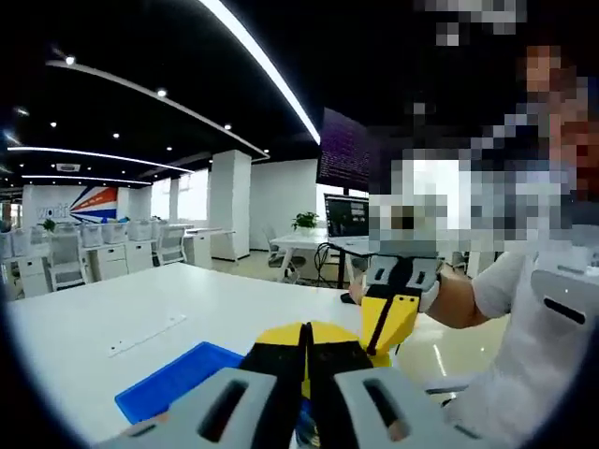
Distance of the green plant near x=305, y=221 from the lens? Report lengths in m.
2.829 metres

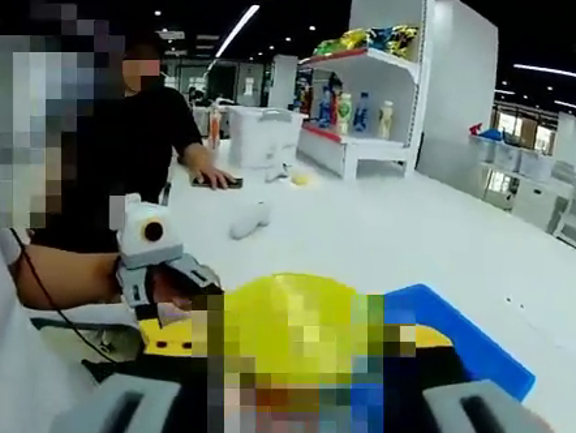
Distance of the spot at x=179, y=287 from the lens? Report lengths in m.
0.314 metres

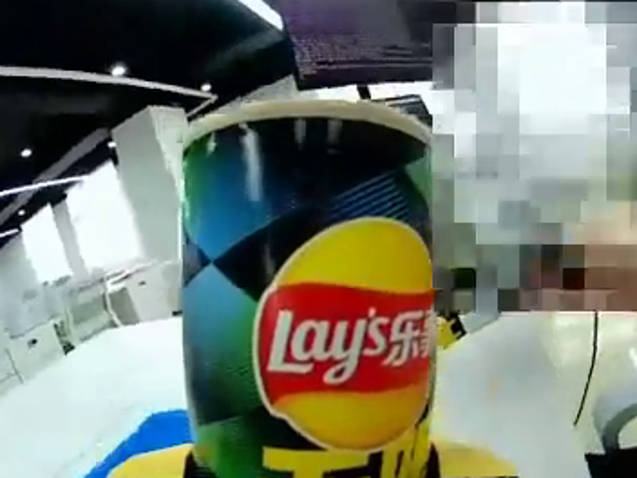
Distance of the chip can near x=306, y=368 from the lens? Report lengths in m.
0.068 metres

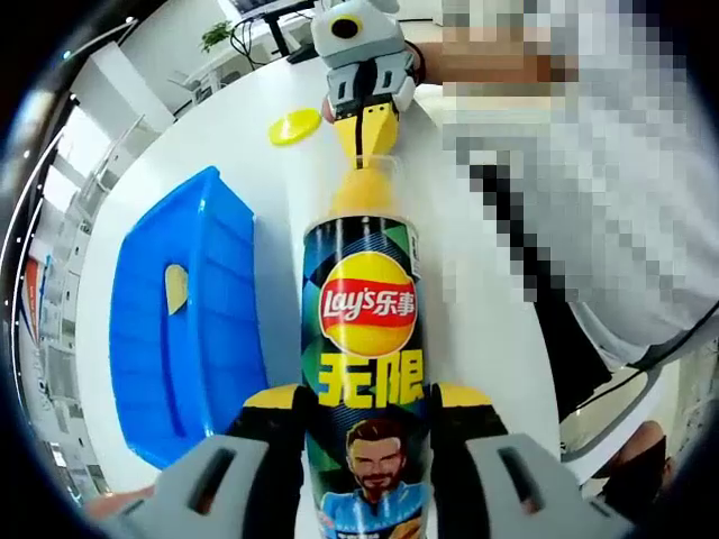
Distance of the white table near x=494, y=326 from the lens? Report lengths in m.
0.144 metres

